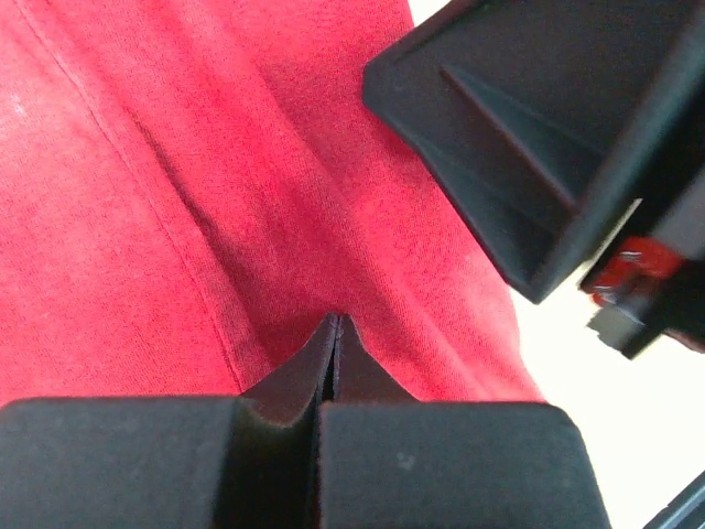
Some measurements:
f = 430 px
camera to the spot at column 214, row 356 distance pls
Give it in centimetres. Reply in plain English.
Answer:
12.6 cm, roughly.
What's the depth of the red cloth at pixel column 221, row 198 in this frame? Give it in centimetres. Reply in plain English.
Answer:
The red cloth at pixel column 221, row 198 sits about 11.9 cm away.
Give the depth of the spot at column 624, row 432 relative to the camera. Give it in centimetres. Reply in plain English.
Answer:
24.7 cm from the camera.
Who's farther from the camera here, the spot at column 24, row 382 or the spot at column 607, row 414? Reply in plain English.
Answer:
The spot at column 607, row 414 is farther.
